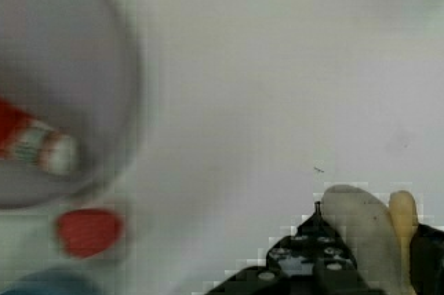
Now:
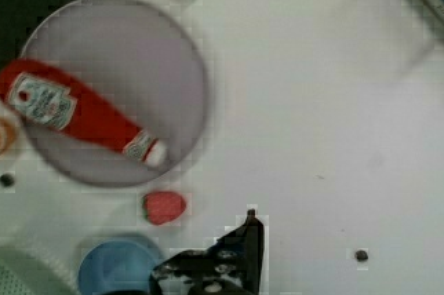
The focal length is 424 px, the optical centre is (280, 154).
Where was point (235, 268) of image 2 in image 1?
on the gripper
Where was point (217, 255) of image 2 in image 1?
on the gripper
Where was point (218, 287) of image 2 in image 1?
on the gripper
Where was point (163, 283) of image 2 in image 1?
on the gripper
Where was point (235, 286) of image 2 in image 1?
on the gripper
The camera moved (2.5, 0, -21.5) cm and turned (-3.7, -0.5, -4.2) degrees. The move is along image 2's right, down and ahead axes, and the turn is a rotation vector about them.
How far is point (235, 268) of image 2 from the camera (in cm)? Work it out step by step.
Same point in image 1: it moves with the camera, so can't triangulate
Depth ~ 11.1 cm
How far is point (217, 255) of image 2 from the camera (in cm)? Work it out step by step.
Same point in image 1: it moves with the camera, so can't triangulate
Depth ~ 11.8 cm
